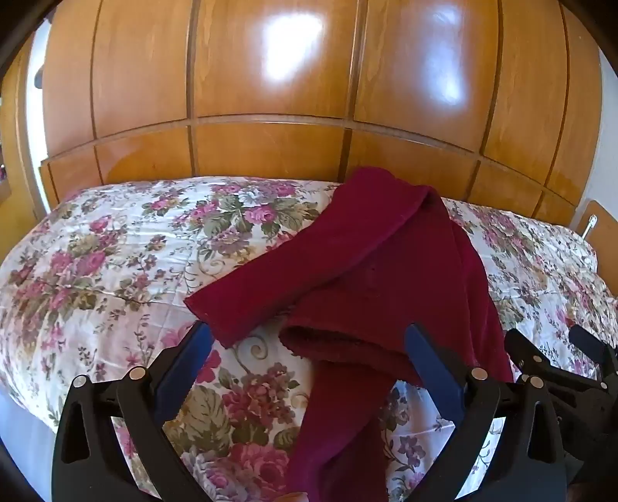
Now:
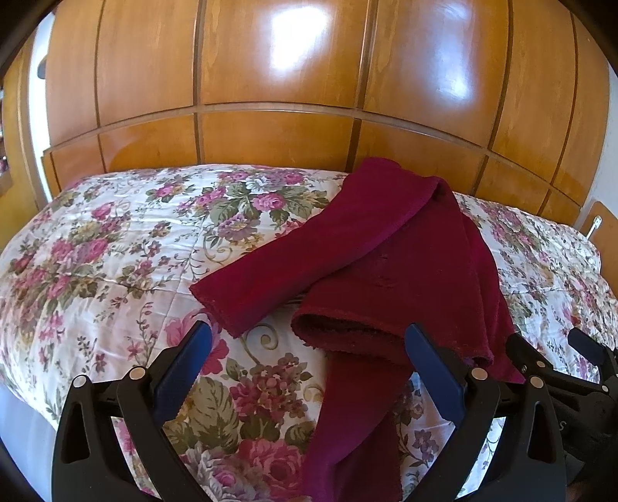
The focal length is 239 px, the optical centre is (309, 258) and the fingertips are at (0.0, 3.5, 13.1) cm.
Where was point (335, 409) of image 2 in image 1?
[321, 414]
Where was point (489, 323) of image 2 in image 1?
[477, 330]
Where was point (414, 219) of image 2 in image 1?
[402, 230]
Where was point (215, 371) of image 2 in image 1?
[208, 379]
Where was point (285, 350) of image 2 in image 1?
[274, 360]
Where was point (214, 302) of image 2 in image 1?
[207, 314]
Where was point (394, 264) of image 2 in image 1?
[380, 276]
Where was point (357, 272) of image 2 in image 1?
[345, 283]
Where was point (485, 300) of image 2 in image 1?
[473, 307]
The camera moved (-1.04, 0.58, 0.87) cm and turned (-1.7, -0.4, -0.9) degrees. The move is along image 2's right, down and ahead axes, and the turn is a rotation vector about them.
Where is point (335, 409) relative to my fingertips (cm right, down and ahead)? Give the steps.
Match in image 1: (321, 414)
Lens distortion: too large to triangulate
Depth ≈ 13.2 cm
Right of the camera ≈ 1.7 cm
Down from the camera ≈ 9.8 cm
From the fingertips = (right, down, depth) - fingertips = (1.7, 9.8, 13.2) - (0.0, 3.5, 13.1) = (1.7, 6.3, 0.1) cm
Is that point where the fingertips would close? no
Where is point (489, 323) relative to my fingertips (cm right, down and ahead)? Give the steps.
Match in image 1: (477, 330)
Lens distortion: too large to triangulate
Depth ≈ 19.0 cm
Right of the camera ≈ 18.8 cm
Down from the camera ≈ 6.7 cm
From the fingertips = (right, down, depth) - fingertips = (18.8, 6.7, 19.0) - (0.0, 3.5, 13.1) = (18.8, 3.2, 5.9) cm
Is that point where the fingertips would close? no
